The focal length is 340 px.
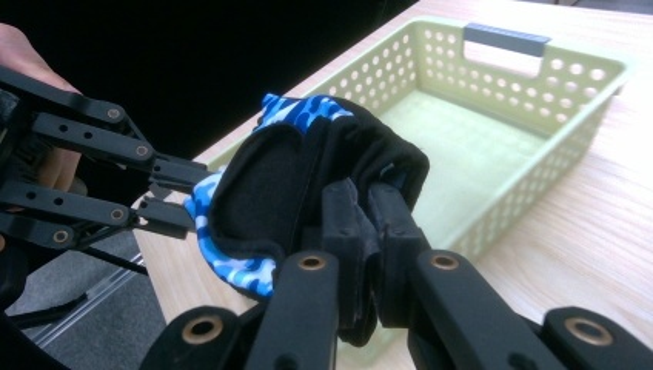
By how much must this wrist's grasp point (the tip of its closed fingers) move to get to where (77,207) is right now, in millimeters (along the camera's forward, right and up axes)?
(37, -121, -4)

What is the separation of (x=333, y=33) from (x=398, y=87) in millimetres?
467

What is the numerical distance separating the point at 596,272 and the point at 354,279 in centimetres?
23.8

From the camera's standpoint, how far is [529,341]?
0.158ft

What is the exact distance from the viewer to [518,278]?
0.241 metres

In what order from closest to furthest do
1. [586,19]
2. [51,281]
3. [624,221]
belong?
[624,221] < [586,19] < [51,281]

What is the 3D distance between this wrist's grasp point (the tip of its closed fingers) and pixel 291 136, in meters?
0.034

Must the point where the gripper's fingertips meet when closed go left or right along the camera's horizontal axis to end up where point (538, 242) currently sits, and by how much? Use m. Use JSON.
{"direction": "right", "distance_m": 0.152}

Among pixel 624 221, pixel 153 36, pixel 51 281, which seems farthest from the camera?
pixel 51 281

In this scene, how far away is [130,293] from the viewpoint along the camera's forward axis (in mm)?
1225

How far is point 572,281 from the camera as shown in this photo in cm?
22.9

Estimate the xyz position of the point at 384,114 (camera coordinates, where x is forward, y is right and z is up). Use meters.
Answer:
(0.401, 0.070, 0.084)

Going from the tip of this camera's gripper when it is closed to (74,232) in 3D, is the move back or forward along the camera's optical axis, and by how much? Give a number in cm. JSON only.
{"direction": "forward", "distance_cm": 3.5}

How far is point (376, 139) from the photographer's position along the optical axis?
4.27 inches

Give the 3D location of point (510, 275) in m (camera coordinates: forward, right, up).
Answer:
(0.244, 0.135, -0.066)

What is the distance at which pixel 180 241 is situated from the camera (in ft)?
1.223

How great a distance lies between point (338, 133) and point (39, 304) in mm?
1757

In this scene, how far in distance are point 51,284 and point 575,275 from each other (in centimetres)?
179.1

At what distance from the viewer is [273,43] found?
2.474 feet

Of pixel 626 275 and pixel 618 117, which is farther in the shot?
pixel 618 117

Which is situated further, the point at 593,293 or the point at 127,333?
the point at 127,333

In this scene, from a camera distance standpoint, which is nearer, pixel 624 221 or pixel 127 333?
pixel 624 221

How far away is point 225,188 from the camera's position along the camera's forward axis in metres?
0.114

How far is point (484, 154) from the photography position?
319 mm

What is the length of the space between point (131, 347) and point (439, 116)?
1.197 m

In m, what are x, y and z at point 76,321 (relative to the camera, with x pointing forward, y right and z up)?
(1.217, -0.914, -0.500)

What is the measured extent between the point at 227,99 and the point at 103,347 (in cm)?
95.7
